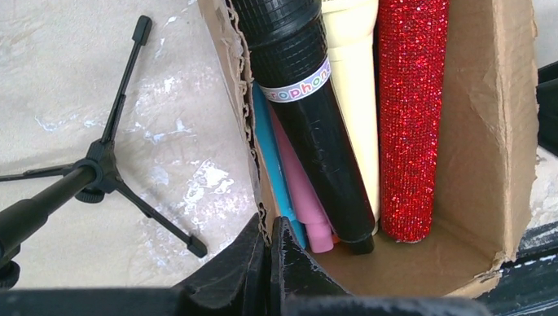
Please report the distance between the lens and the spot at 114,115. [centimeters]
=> approximately 27.9 centimeters
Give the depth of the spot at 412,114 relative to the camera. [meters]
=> approximately 0.217 meters
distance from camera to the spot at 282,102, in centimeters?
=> approximately 18.2 centimeters
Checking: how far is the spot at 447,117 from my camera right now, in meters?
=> approximately 0.232 meters
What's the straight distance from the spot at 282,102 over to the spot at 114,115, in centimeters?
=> approximately 16.2 centimeters
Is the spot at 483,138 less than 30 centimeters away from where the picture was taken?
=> yes
